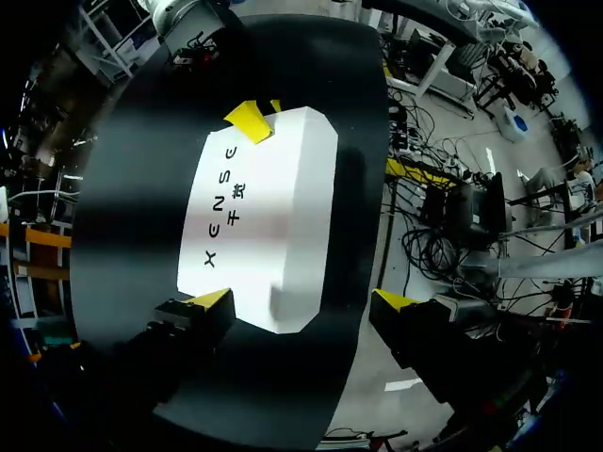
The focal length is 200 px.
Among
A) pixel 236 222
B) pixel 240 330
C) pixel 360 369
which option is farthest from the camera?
pixel 360 369

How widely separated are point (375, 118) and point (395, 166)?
33.61 inches

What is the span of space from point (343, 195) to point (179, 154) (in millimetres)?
251

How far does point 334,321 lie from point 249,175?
188mm

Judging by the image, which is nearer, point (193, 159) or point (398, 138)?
point (193, 159)

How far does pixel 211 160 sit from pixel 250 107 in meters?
0.086

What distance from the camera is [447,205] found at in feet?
2.818

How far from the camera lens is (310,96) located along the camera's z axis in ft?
0.863

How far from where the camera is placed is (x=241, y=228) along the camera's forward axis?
0.156 m

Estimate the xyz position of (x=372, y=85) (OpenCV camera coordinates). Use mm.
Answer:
(119, -234, 269)

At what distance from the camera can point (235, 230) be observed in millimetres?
159

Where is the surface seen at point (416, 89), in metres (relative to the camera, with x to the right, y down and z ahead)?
(0.873, -1.008, 1.095)

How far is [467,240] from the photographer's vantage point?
2.529 feet

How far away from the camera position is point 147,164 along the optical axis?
25.3 cm

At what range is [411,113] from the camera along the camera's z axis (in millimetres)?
1118

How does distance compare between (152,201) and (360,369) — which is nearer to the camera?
(152,201)

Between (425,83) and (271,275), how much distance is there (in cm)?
163.0

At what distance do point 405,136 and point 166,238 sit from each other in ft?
4.210

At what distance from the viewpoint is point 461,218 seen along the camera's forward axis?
0.734 meters

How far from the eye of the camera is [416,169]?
3.300 ft

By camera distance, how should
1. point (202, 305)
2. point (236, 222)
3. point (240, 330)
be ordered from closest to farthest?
point (202, 305)
point (236, 222)
point (240, 330)

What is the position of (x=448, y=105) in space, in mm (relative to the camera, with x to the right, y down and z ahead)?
(1229, -978, 1138)

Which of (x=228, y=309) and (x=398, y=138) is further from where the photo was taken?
(x=398, y=138)
